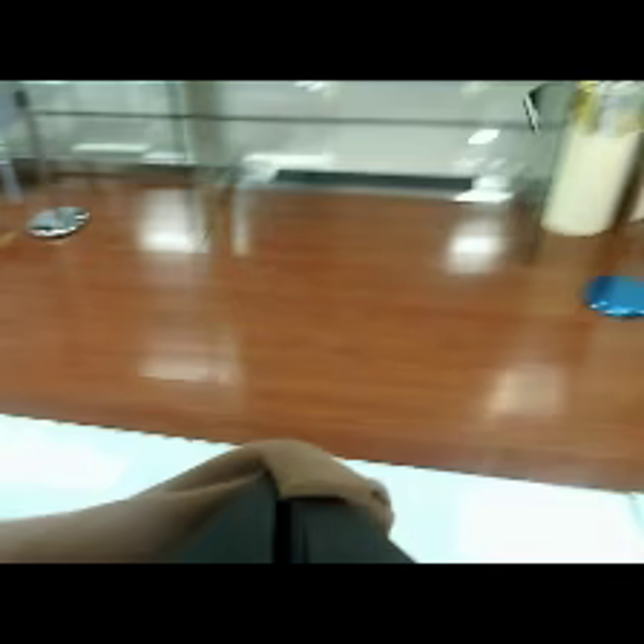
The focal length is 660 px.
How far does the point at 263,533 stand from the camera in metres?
0.147

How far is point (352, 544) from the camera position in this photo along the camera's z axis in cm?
13.8

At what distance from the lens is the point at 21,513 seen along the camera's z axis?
33.32 inches

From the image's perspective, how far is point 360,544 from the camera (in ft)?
0.454
